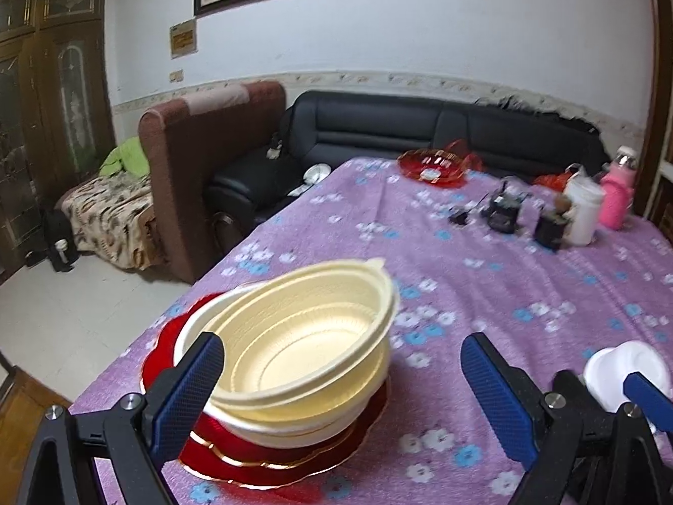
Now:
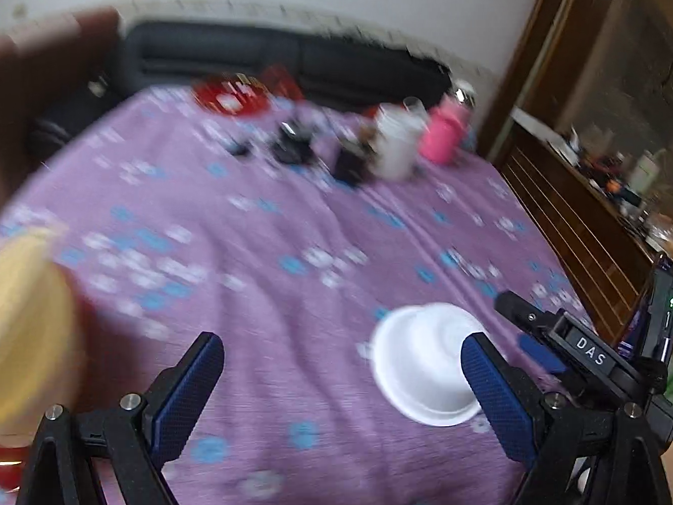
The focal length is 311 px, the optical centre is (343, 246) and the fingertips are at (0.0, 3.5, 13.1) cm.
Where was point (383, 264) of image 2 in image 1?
[586, 315]
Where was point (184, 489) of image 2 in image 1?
[442, 488]
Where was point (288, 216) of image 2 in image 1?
[513, 276]
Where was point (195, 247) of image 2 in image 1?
[444, 297]
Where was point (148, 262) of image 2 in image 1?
[407, 307]
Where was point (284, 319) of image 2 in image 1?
[524, 355]
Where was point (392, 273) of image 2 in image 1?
[593, 322]
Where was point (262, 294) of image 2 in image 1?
[503, 336]
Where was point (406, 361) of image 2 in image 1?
[612, 387]
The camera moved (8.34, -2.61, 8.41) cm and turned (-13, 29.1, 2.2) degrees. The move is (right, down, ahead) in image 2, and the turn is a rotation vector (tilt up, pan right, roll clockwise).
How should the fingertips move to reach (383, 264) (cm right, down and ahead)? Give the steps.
Same point in image 1: (586, 315)
Lens distortion: too large to triangulate
Depth ≈ 35.8 cm
Right of the camera = (x - centre x) × depth / focal length = (383 - 343) × 35.8 / 311 = 4.6 cm
Down from the camera = (y - centre y) × depth / focal length = (264 - 246) × 35.8 / 311 = 2.1 cm
From the fingertips = (right, down, depth) - fingertips = (4.6, 2.1, 35.8) - (0.0, 3.5, 13.1) = (4.6, -1.4, 22.7) cm
If I closed now, would that point be between the fingertips? no
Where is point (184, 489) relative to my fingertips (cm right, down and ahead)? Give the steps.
Same point in image 1: (442, 488)
Lens distortion: too large to triangulate
Depth ≈ 13.8 cm
Right of the camera ≈ -10.6 cm
Down from the camera ≈ 16.1 cm
From the fingertips = (right, down, depth) - fingertips = (-10.6, 16.1, 13.8) - (0.0, 3.5, 13.1) = (-10.6, 12.6, 0.7) cm
If I closed now, would that point be between the fingertips? no
